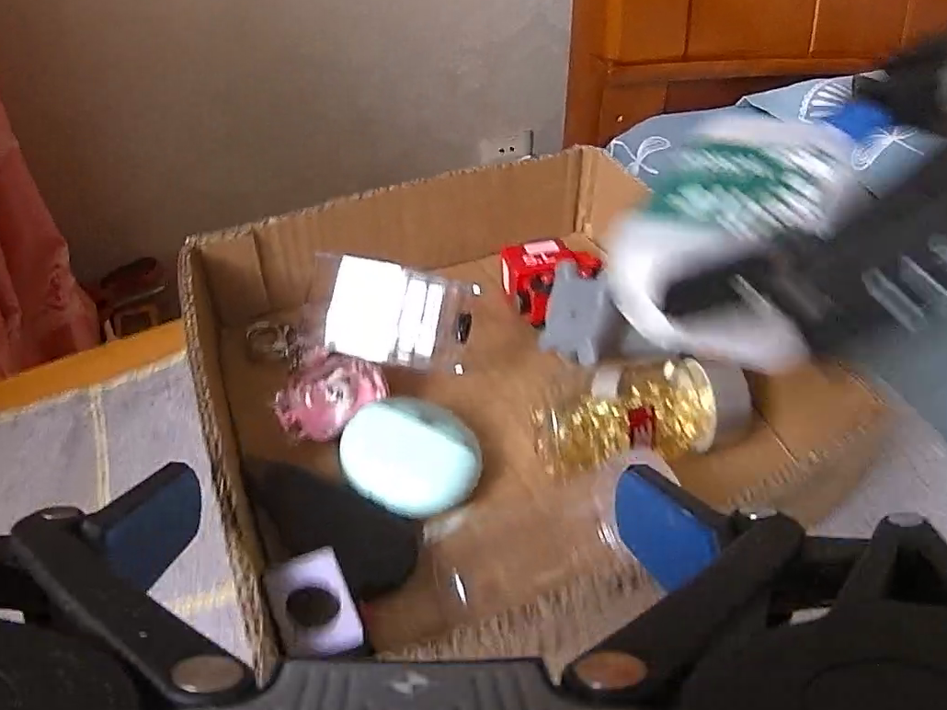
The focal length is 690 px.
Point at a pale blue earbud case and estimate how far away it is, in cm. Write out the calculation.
Pixel: (410, 458)
Endpoints: (349, 419), (471, 495)
Apparent size = sqrt((471 - 349)^2 + (495 - 419)^2) = 144 px
Actual size: about 6.0 cm
Distance from the camera = focal length * actual size / apparent size = 690 * 6.0 / 144 = 28.8 cm
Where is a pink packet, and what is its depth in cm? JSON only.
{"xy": [330, 396], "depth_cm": 30.3}
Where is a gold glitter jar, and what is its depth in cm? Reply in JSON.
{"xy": [638, 419], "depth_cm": 26.3}
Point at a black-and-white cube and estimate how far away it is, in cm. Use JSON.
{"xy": [316, 603], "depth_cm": 20.2}
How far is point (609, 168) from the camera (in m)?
0.389
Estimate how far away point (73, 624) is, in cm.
6.9
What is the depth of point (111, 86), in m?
0.769
